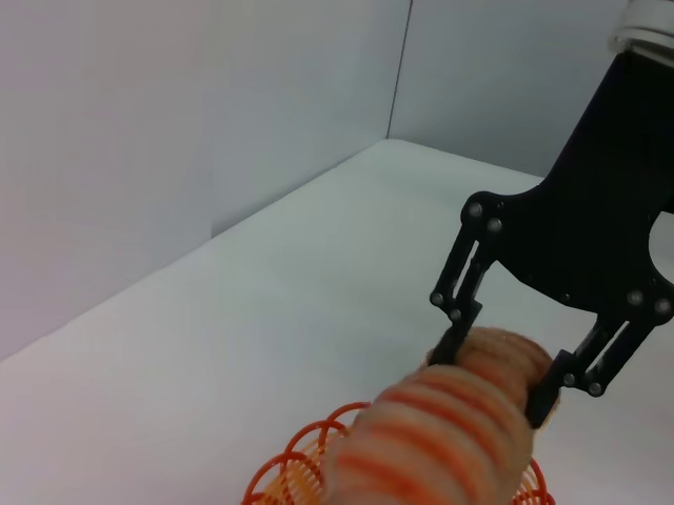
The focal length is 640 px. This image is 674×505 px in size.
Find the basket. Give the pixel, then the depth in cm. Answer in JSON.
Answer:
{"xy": [296, 475], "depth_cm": 31.0}

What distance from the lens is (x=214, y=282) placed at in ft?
1.703

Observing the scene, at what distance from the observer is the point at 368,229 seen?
630 mm

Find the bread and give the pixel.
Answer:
[442,426]

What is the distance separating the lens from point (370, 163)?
787mm

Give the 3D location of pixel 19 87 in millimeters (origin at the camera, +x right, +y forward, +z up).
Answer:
(-171, 357, 93)

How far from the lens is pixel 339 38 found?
658 millimetres

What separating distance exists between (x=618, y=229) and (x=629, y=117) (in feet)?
0.122

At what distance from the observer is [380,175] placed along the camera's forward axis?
756 millimetres

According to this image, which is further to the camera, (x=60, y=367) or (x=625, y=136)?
(x=60, y=367)

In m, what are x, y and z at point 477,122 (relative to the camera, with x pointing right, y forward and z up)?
(0.189, 0.824, 0.171)

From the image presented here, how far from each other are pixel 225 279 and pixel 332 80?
0.881ft

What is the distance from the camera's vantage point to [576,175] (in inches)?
8.41

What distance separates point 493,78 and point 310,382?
520mm

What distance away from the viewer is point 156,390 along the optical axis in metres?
0.405

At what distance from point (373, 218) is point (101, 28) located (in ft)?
1.095

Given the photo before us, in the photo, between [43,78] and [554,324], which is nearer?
[43,78]

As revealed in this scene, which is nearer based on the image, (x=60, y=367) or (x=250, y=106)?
(x=60, y=367)

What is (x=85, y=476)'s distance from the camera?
1.130ft
